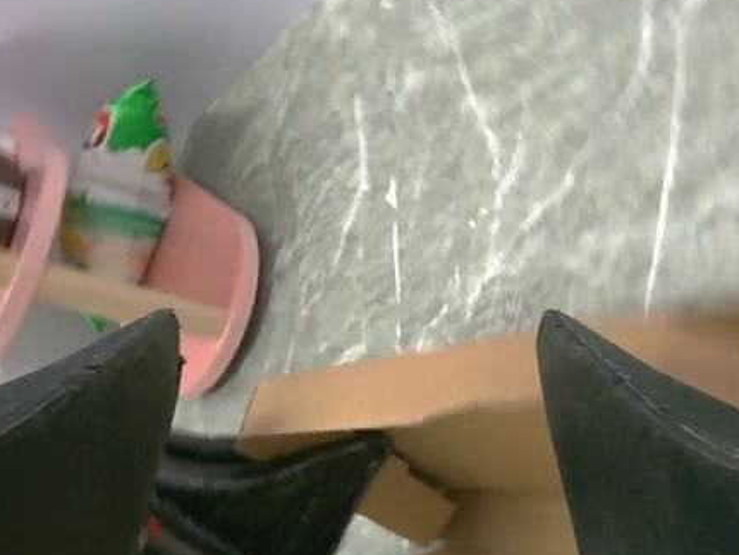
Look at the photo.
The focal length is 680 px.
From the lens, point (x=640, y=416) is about 91mm away.
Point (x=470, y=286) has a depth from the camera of 405mm.
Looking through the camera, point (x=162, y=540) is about 265mm away.
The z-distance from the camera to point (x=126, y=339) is 125mm.
